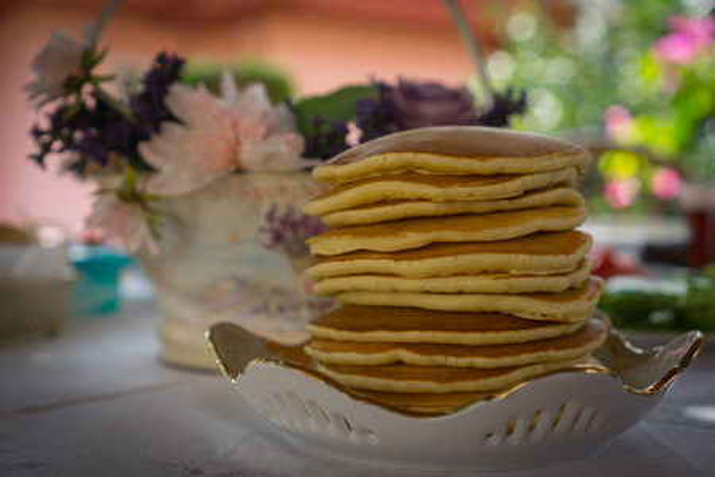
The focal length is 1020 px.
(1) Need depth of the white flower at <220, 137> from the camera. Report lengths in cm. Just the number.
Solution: 53.4
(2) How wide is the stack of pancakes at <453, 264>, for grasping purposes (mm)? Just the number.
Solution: 109
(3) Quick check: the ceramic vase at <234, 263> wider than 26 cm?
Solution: no
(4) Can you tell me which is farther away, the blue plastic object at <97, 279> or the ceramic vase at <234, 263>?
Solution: blue plastic object
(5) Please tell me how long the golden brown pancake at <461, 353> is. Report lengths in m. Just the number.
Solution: 0.111
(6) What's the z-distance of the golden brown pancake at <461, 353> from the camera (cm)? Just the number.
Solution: 38.6
